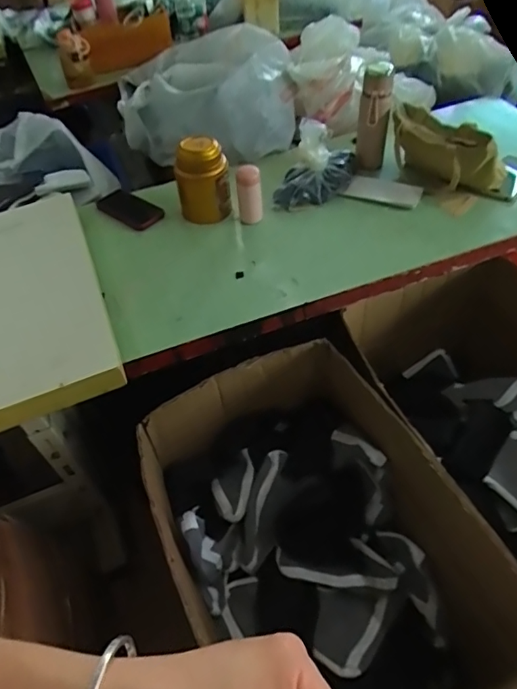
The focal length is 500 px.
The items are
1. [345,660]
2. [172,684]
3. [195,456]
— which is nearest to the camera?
[172,684]

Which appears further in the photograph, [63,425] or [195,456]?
[195,456]

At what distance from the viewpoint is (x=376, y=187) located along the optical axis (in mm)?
1138

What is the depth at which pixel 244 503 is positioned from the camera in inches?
43.22

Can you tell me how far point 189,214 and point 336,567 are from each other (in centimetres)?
83.7

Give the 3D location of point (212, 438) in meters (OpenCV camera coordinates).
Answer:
(-0.107, 0.219, 1.155)

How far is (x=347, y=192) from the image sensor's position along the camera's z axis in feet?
3.671

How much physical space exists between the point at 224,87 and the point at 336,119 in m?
0.305

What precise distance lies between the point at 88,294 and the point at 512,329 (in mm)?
1003

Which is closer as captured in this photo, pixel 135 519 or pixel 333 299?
pixel 333 299

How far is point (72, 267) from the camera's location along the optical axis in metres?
0.880

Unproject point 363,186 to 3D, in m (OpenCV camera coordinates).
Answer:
(0.241, -0.364, 1.137)

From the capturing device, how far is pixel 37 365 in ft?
2.793

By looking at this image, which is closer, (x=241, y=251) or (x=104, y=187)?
(x=241, y=251)

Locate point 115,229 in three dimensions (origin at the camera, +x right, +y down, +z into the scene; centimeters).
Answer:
(-32.9, -26.5, 112.3)

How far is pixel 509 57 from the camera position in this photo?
1369 mm

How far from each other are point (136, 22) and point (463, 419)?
1519 mm

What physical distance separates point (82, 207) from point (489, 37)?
1236mm

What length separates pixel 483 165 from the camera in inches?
38.78

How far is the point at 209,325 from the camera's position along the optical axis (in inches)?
36.26

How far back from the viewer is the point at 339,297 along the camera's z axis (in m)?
0.935

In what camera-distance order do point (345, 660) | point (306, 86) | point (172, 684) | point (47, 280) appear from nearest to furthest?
point (172, 684) < point (47, 280) < point (345, 660) < point (306, 86)

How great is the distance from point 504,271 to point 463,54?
69.5 centimetres
